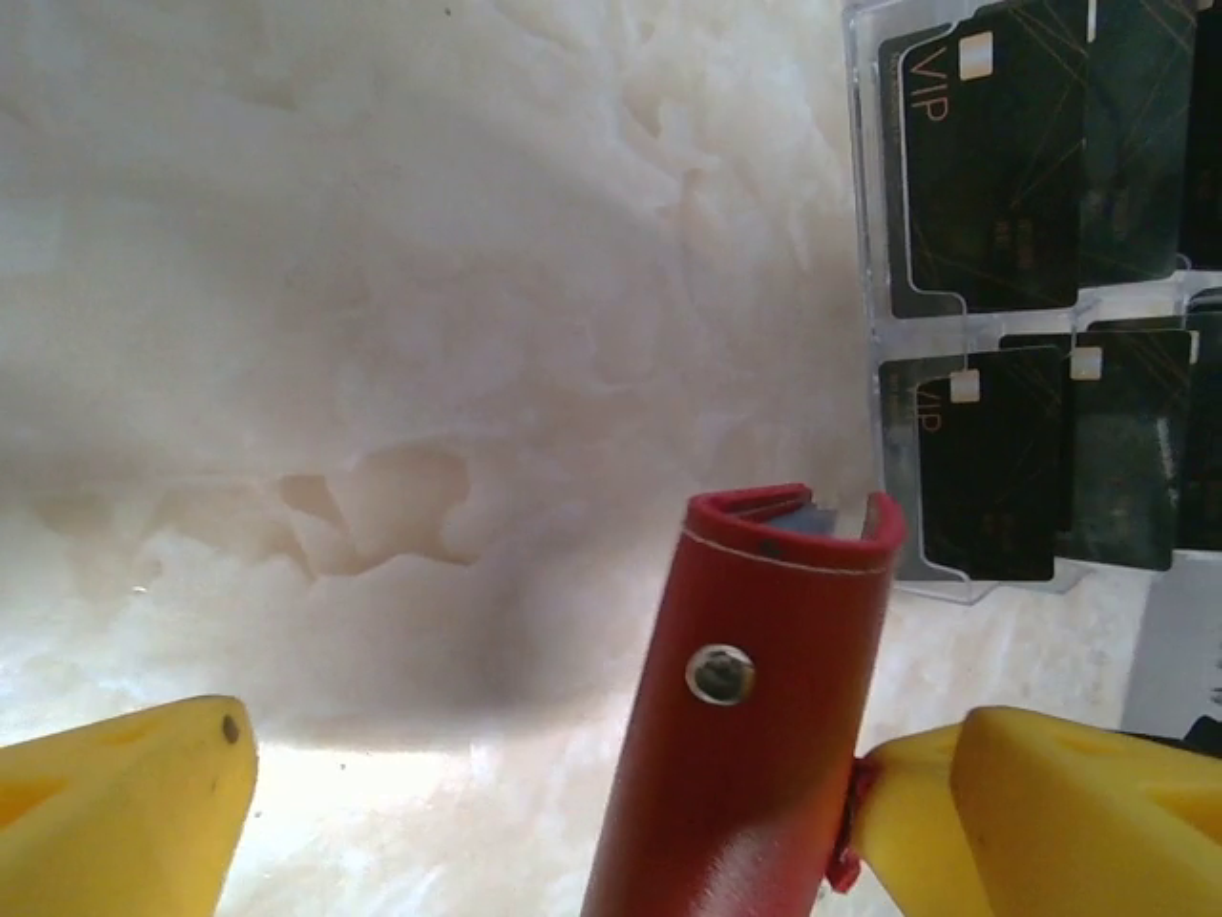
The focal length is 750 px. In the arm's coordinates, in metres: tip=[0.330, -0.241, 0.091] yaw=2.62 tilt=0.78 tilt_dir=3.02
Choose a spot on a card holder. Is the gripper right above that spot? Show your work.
Card holder: pixel (745, 747)
Going straight down, the gripper lands at: (604, 739)
Error right in the image ≈ 0.009 m
Error up in the image ≈ 0.002 m
Image right, in the arm's axes = (cos(yaw), sin(yaw)) = (cos(2.62), sin(2.62)) = (-0.867, 0.498)
Image up, in the arm's axes = (-sin(yaw), cos(yaw)) = (-0.498, -0.867)
Move = error right × image right + error up × image up = 0.009 × (-0.867, 0.498) + 0.002 × (-0.498, -0.867) = (-0.009, 0.003) m
Goal = tip + move = (0.330, -0.241) + (-0.009, 0.003) = (0.321, -0.238) m
Length of the move = √((-0.009)² + 0.003²) = 0.009 m
Lined up (within 0.02 m)? 0.009 < 0.02, so yes
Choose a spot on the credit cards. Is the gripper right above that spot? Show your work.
Credit cards: pixel (1032, 172)
Going straight down, the gripper lands at: (604, 739)
Error right in the image ≈ 0.190 m
Error up in the image ≈ 0.097 m
Image right, in the arm's axes = (cos(yaw), sin(yaw)) = (cos(2.62), sin(2.62)) = (-0.867, 0.498)
Image up, in the arm's axes = (-sin(yaw), cos(yaw)) = (-0.498, -0.867)
Move = error right × image right + error up × image up = 0.190 × (-0.867, 0.498) + 0.097 × (-0.498, -0.867) = (-0.213, 0.011) m
Goal = tip + move = (0.330, -0.241) + (-0.213, 0.011) = (0.117, -0.230) m
Length of the move = √((-0.213)² + 0.011²) = 0.213 m
Lined up (within 0.02 m)? 0.213 ≥ 0.02, so no
